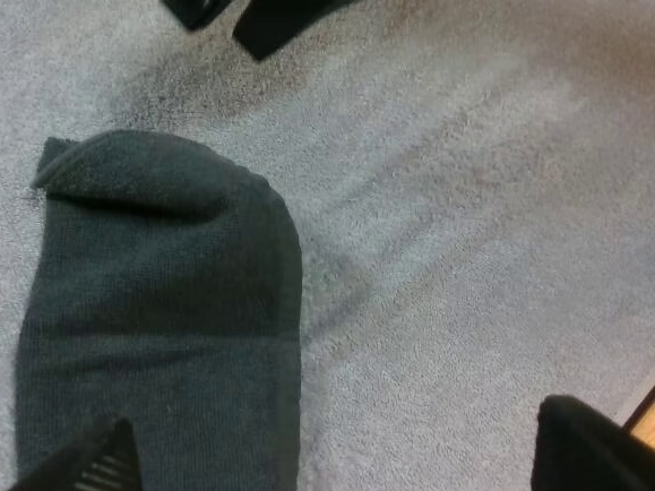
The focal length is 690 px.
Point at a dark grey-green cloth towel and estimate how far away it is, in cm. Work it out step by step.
Position in the image: (161, 322)
Opposite edges: (20, 337), (298, 337)
Size in pixels = 298 - 20 = 278 px
True size ~ 14.1 cm
Depth = focal length * true size / size in pixels = 690 * 14.1 / 278 = 35.0 cm
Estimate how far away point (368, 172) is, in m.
0.42
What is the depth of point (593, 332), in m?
0.41
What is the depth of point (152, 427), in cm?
34.0
